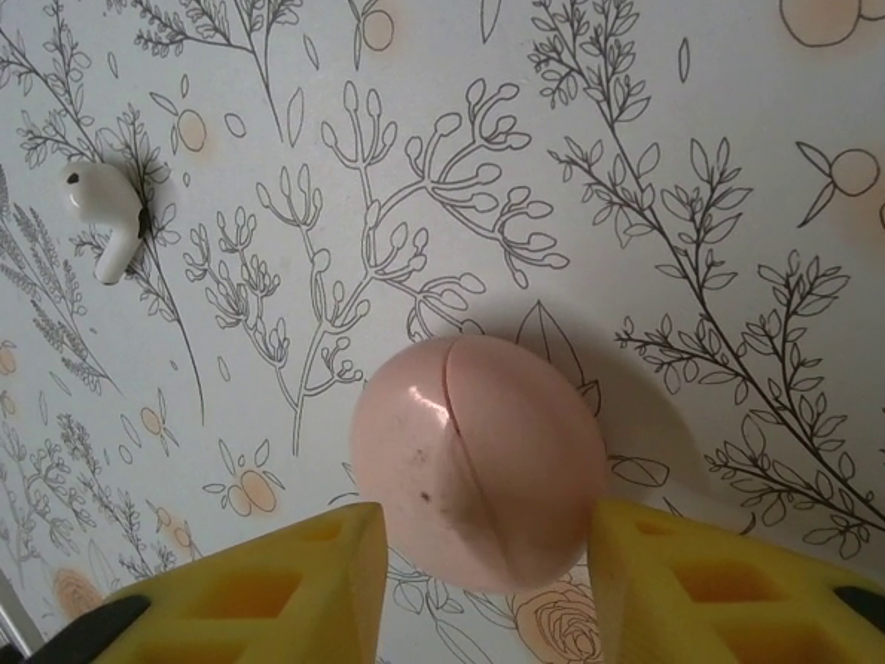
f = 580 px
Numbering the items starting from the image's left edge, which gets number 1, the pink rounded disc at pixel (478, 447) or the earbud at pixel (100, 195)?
the earbud
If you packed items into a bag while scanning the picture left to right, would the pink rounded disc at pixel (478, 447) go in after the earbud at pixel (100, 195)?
yes
